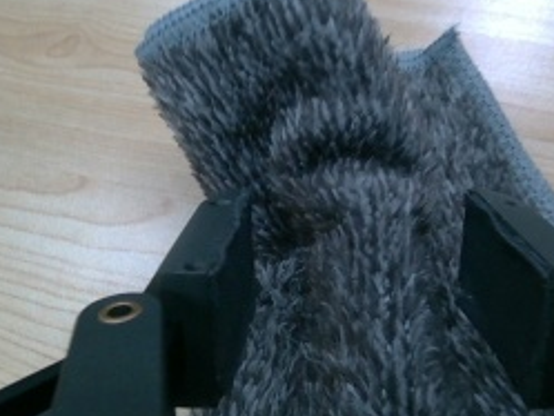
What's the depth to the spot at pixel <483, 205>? ~0.08 meters
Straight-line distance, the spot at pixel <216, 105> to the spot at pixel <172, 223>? ~0.06 meters
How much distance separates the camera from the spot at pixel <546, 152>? ~0.15 meters
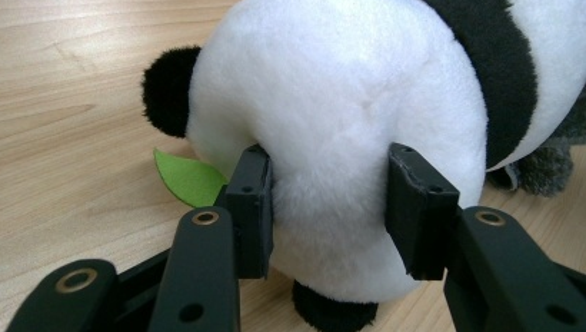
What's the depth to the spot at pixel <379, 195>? ~0.09 meters
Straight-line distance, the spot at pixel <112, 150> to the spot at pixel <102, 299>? ~0.12 meters
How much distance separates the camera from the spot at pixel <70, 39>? ~0.18 meters
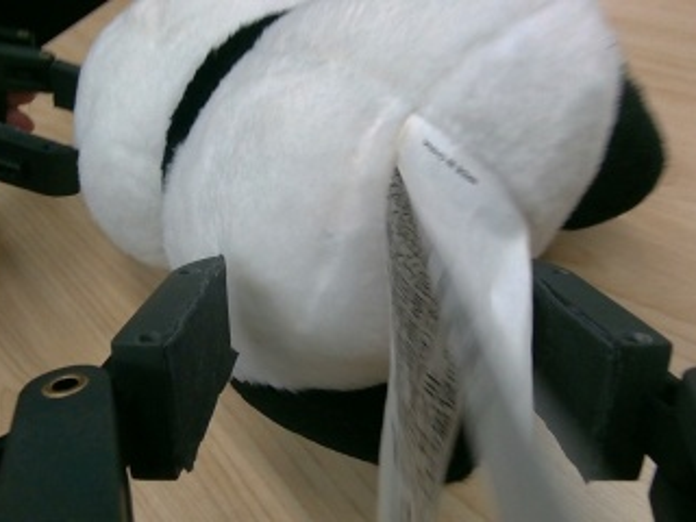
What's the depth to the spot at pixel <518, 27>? ~0.11 meters
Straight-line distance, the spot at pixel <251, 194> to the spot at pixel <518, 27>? ~0.08 meters
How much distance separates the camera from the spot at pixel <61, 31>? ~0.50 meters
